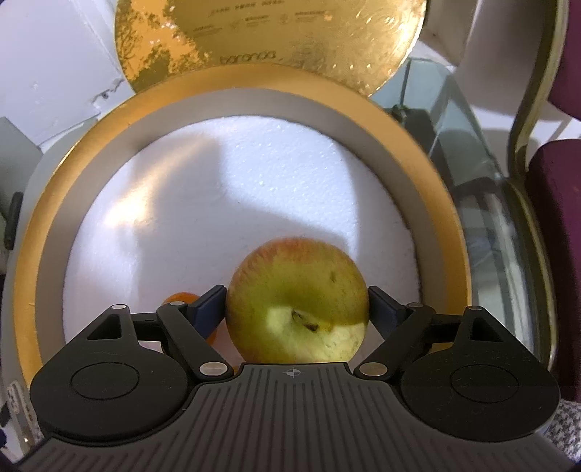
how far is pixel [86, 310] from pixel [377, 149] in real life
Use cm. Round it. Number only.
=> 31
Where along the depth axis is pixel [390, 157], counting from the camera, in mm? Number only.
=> 184
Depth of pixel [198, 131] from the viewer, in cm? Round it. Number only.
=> 24
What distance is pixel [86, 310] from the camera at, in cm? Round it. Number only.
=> 21
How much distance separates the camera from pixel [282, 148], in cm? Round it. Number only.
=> 23
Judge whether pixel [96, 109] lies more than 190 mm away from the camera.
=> Yes
